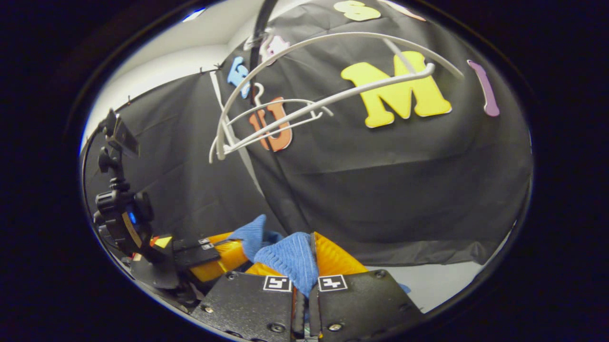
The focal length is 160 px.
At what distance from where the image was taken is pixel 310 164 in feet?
2.462

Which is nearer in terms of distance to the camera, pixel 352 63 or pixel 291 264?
pixel 291 264

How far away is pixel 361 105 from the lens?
49.0 centimetres

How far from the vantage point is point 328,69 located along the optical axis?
486mm

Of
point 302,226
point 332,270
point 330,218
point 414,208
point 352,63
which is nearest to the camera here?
point 332,270

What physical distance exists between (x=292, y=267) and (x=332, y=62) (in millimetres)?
716

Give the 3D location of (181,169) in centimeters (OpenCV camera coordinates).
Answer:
(-85.8, -3.9, 79.3)

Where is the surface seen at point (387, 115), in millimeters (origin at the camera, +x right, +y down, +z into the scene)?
(294, -240, 450)

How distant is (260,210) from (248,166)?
38.1 centimetres

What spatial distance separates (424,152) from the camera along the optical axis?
1.406 ft

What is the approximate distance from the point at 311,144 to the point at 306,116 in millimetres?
151

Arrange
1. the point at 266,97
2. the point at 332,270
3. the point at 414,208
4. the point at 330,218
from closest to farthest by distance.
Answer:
the point at 332,270
the point at 414,208
the point at 266,97
the point at 330,218

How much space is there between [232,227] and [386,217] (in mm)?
1028

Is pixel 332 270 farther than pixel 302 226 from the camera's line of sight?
No

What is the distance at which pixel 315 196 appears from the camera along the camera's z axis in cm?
83.1

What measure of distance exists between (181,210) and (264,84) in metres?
1.090

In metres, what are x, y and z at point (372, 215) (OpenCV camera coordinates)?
(0.333, 0.231, 0.688)

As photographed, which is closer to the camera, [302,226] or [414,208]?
[414,208]

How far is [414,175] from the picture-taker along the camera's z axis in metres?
0.493

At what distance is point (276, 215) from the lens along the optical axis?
1110 millimetres

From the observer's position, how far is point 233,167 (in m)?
0.943

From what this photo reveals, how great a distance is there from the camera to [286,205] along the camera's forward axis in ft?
3.327

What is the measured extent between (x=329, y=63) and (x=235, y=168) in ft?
2.921
